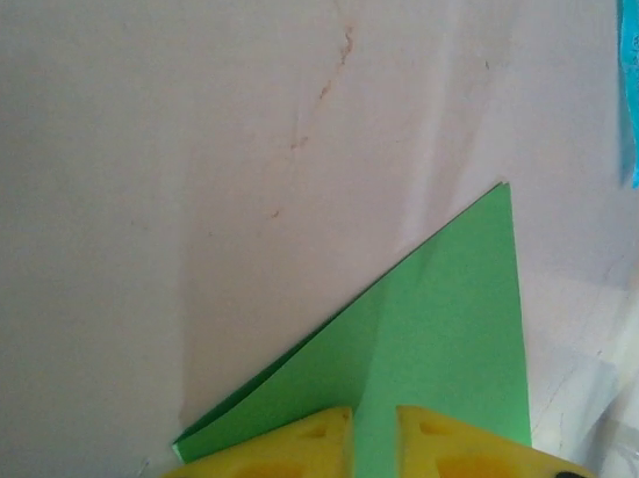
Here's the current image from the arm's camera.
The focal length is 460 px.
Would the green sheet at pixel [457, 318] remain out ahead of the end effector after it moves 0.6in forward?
yes

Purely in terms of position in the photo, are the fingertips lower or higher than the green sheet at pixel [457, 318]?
lower

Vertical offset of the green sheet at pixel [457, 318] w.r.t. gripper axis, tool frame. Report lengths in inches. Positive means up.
0.3

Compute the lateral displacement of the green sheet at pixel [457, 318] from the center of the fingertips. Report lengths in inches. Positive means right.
0.9

